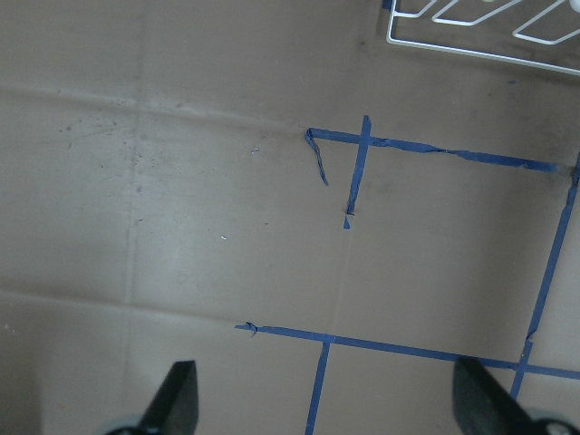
depth at the surface at 323,169 (mm):
468
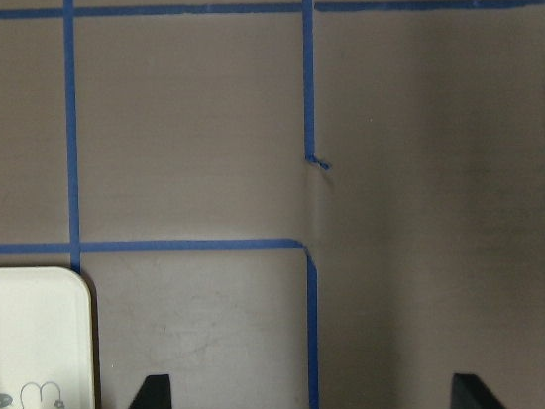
depth at the surface at 211,287 (mm):
467
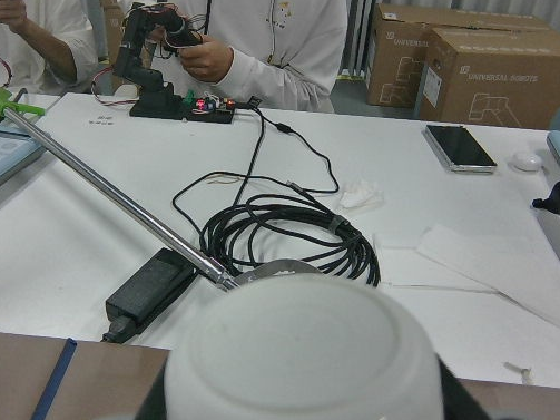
depth at the surface at 423,23 (mm):
2595
